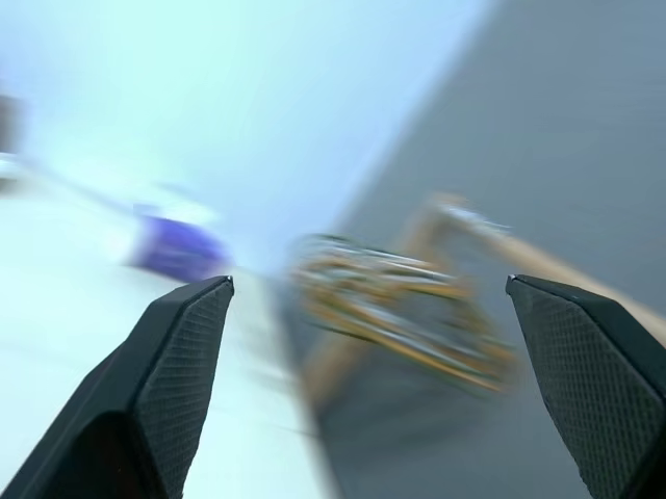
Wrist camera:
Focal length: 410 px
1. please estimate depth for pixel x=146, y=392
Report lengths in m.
0.060m
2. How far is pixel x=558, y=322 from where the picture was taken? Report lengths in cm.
8.4cm
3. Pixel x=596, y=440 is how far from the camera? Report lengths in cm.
7.2cm
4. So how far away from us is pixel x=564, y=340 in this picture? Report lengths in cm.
8.1cm
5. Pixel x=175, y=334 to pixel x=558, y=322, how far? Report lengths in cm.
7.4cm
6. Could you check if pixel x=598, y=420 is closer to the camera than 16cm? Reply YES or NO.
YES
